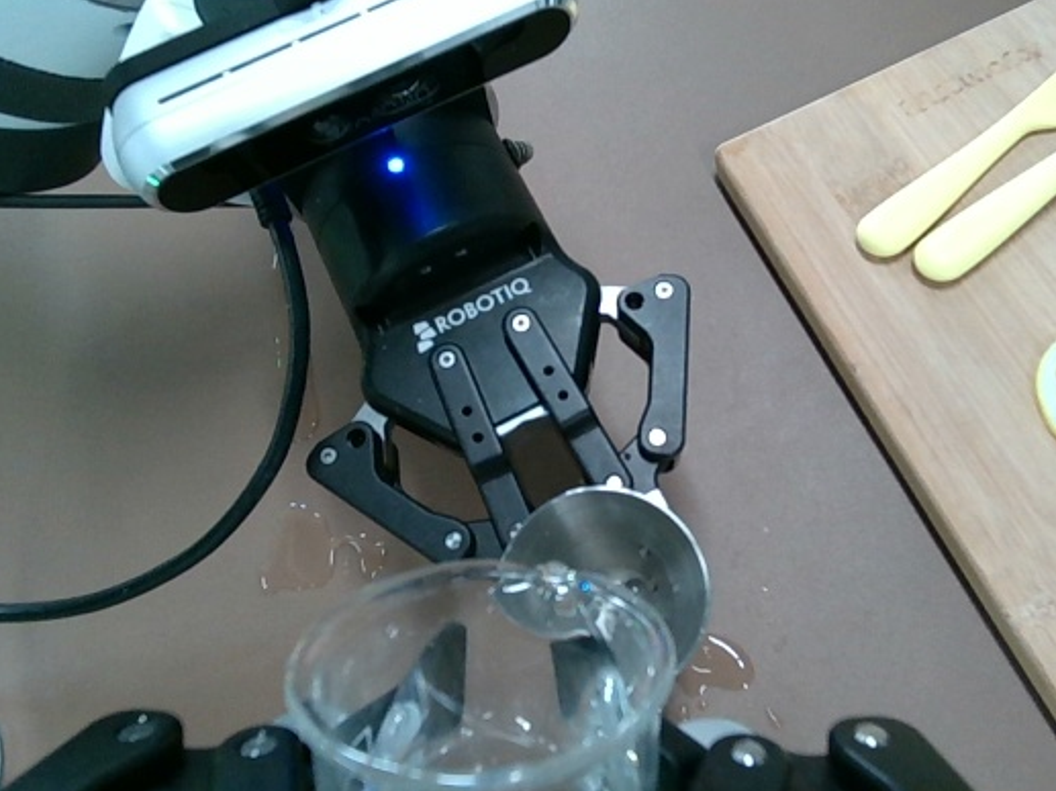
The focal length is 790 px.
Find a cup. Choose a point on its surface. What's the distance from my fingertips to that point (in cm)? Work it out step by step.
Where the fingertips would meet: at (521, 676), depth ≈ 16.4 cm
Cup: at (474, 706), depth ≈ 14.8 cm
Ahead = object depth - fingertip depth = 14.8 - 16.4 = -1.6 cm
Right of the fingertips ≈ -0.8 cm
Down from the fingertips ≈ 0.0 cm
Total distance = sqrt(ahead^2 + right^2 + down^2) = sqrt((-1.6)^2 + (-0.8)^2 + 0.0^2) = 1.8 cm
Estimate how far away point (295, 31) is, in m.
0.183
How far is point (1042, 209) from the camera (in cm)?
33.0
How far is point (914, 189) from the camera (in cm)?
33.8
